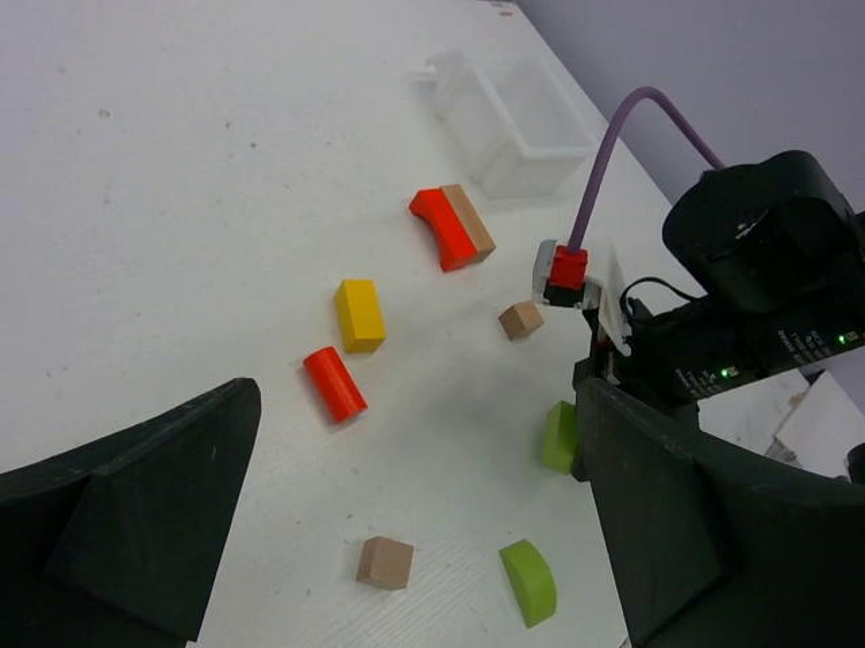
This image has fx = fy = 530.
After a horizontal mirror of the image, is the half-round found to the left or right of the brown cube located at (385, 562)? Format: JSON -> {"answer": "left"}
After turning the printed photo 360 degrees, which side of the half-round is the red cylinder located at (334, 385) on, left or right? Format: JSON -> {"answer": "left"}
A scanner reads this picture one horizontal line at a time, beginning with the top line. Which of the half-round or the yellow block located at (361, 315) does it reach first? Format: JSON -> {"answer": "the yellow block"}
